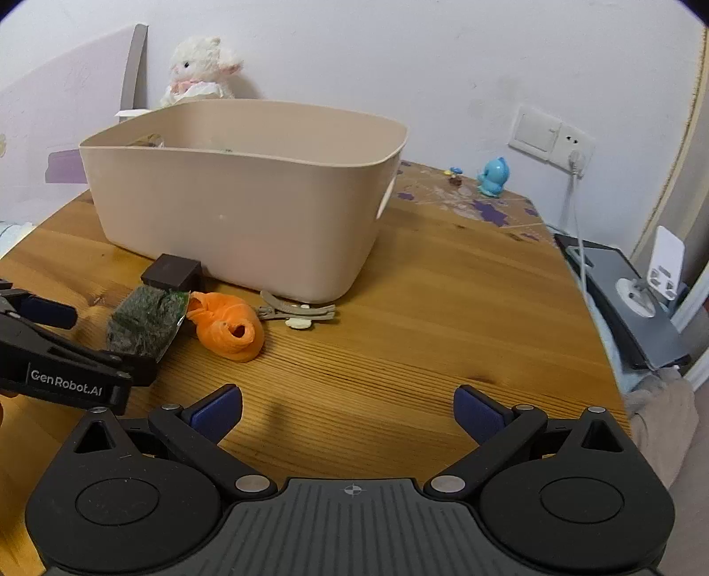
### Find the distance between the surface at x=212, y=196 and the camera.
(A) 18.9 centimeters (B) 33.9 centimeters
A

### Depth reading at the surface at x=159, y=205?
(A) 20.5 centimeters (B) 34.1 centimeters
A

### How far is the surface at x=367, y=361 from where the picture was taken?
(A) 22.7 centimeters (B) 36.7 centimeters
A

### The surface at x=507, y=302 — depth?
(A) 47.0 centimeters (B) 19.4 centimeters (C) 30.2 centimeters
C

### Of the two, the surface at x=308, y=186 and the surface at x=623, y=313, which one is farther back?
(A) the surface at x=308, y=186 (B) the surface at x=623, y=313
B

